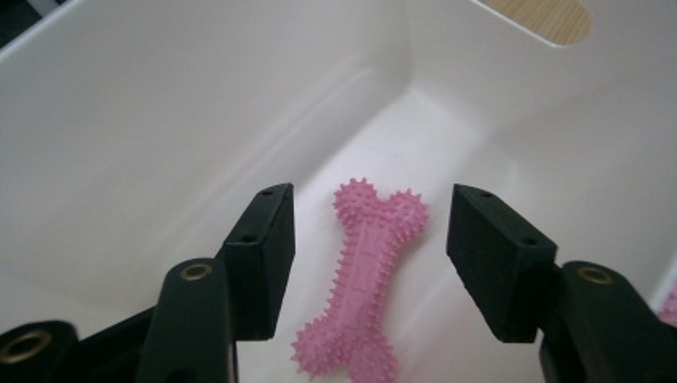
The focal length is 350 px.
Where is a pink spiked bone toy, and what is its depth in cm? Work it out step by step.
Location: (342, 339)
Opposite edges: (343, 364), (377, 198)
Span in the image = √((377 − 343)² + (364 − 198)²) = 169 px
Actual span ≈ 9.4 cm
Depth = focal length × actual span / span in the image = 350 × 9.4 / 169 = 19.5 cm
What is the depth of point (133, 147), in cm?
16.8
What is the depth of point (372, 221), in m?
0.203
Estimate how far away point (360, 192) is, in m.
0.208
